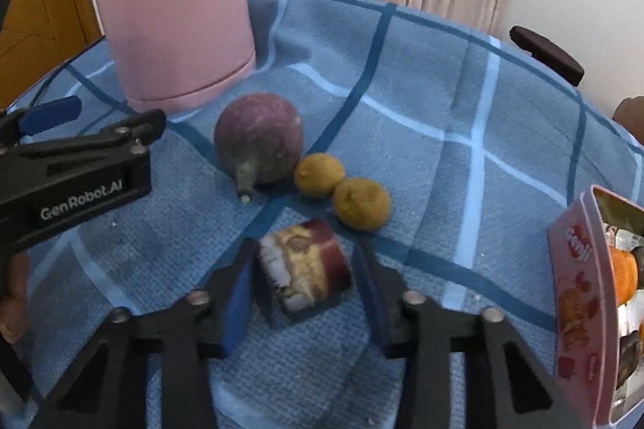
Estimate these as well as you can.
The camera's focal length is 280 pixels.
The round fruit at x=318, y=172 to the cloth at x=482, y=144, how far in m? Return JSON.
Answer: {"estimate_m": 0.14}
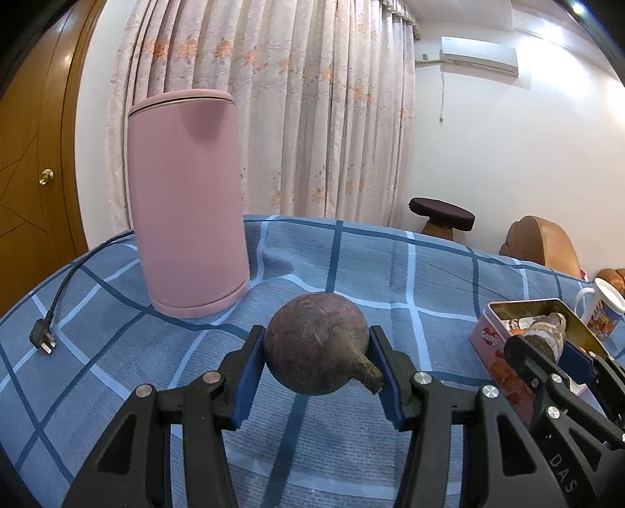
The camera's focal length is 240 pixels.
The blue checked cloth at x=331, y=450 to the dark purple round fruit at x=315, y=342, how far in m? Return JSON.
Answer: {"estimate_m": 0.10}
